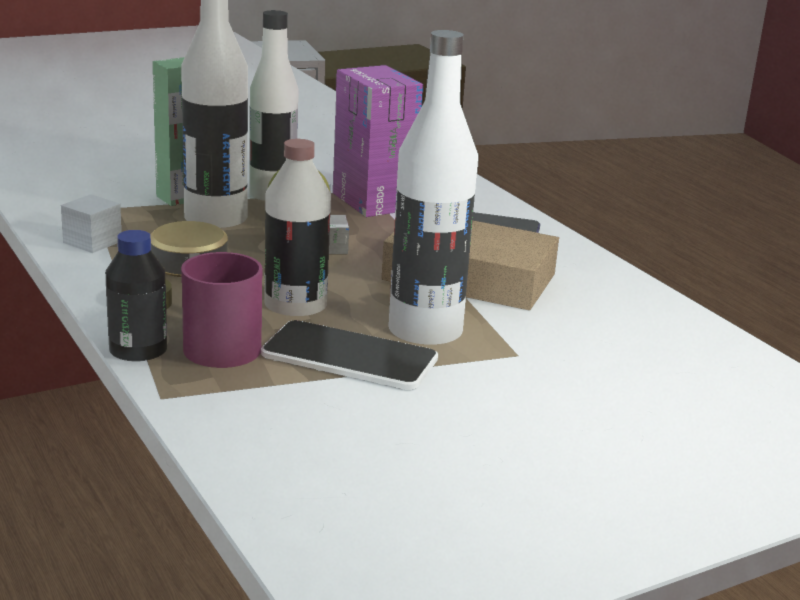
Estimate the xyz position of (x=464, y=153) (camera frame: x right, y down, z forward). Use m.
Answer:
(0.060, -0.137, 1.148)

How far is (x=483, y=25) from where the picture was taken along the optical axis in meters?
4.021

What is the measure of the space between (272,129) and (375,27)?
2.490 metres

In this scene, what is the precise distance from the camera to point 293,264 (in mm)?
1235

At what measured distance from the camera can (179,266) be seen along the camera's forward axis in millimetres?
1320

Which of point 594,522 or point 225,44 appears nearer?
point 594,522

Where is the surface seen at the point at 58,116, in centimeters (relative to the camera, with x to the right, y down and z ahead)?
(-50.6, -27.2, 181.8)

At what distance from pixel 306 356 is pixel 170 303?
184 mm

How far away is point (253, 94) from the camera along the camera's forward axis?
1504 millimetres

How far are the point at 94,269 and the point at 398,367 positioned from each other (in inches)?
15.33

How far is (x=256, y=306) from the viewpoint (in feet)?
3.767

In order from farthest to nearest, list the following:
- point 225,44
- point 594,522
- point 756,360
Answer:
1. point 225,44
2. point 756,360
3. point 594,522

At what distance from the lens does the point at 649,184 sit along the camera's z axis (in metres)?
3.933

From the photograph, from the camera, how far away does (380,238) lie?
4.794 ft

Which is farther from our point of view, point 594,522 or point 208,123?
point 208,123

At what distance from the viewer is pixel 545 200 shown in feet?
12.283

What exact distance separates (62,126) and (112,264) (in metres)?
0.719
